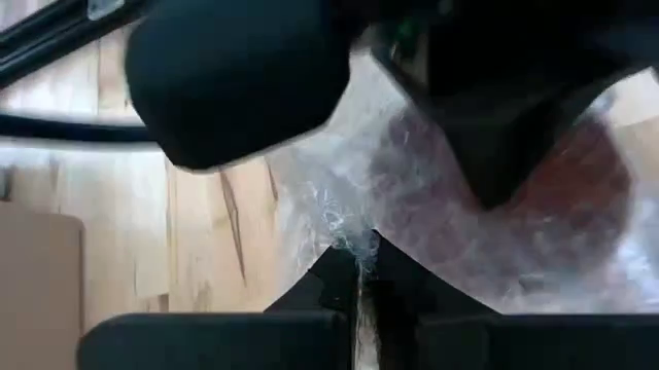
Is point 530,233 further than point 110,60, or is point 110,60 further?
point 110,60

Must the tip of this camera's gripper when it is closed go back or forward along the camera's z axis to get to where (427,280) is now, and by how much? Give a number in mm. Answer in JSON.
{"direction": "back", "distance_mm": 39}

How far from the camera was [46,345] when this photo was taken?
0.25 metres

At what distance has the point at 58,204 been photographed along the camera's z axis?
349 mm

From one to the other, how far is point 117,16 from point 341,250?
0.45 m

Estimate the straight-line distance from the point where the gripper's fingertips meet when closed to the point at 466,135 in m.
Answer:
0.06

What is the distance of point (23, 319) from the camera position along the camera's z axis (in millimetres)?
243

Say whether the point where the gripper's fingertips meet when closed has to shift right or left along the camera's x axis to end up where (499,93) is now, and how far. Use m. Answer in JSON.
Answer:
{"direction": "right", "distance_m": 0.038}

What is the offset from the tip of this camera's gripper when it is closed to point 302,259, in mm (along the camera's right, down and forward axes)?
(-32, 33, 134)

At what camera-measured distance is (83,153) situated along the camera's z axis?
0.36 m

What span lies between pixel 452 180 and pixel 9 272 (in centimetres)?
32.6

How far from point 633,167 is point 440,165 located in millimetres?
109

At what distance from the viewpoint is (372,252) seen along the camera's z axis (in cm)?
8.9

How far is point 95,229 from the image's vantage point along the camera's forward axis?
32.0 centimetres

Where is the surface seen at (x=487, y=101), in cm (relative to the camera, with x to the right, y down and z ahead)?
(4.5, -2.5, 9.6)

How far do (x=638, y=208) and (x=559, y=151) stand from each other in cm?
5.1

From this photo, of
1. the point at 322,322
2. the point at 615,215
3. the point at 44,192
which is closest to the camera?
the point at 322,322

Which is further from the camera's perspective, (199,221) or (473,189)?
(199,221)

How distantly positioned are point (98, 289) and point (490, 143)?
13.26 inches

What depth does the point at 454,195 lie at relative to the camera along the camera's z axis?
21.7 centimetres

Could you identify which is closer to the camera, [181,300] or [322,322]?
[322,322]

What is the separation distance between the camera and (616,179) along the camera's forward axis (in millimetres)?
196

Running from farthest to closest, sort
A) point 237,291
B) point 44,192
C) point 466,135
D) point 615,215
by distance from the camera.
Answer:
point 44,192 → point 237,291 → point 615,215 → point 466,135

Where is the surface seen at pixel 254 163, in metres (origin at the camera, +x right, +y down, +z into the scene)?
(-0.066, -0.021, 0.284)

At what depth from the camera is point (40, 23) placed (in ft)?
1.44

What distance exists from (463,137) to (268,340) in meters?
0.11

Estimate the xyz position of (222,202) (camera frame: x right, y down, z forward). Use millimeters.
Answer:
(-93, 13, 282)
